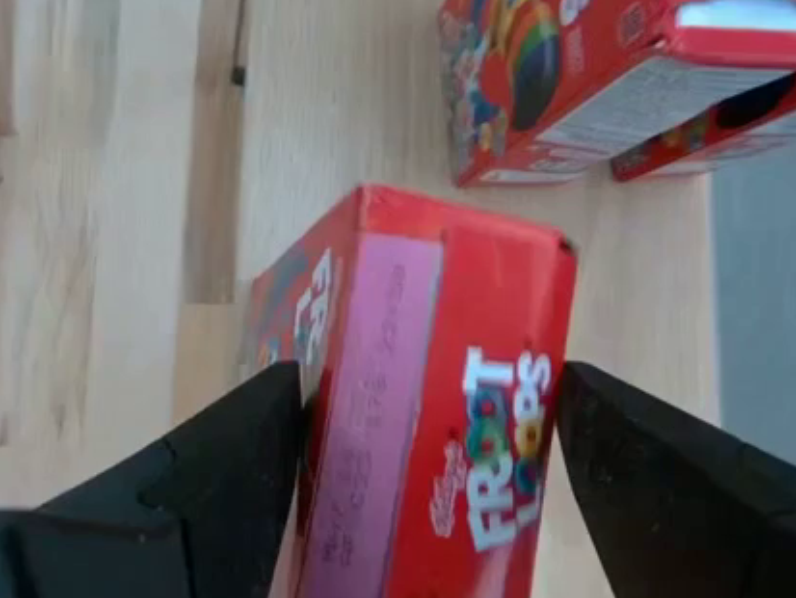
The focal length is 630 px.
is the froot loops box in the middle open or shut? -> it looks shut
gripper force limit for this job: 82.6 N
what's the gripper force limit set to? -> the gripper force limit is 82.6 N.
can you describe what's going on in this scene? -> a black gripper has its two fingers on either side of a red froot loops box. more red boxes sit near the top right on a light wooden surface, with a blue-grey area along the right edge.
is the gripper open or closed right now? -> it's partly open, with its fingers closed around a red box.
